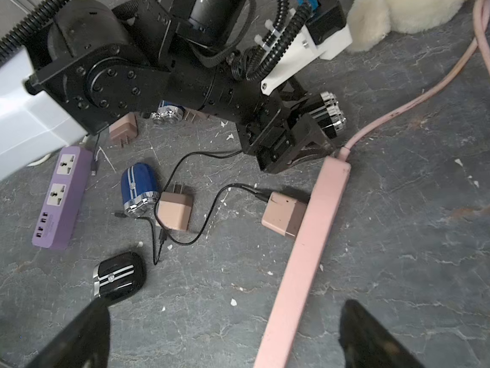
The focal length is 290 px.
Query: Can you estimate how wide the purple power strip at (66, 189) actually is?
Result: About 5.7 cm across.
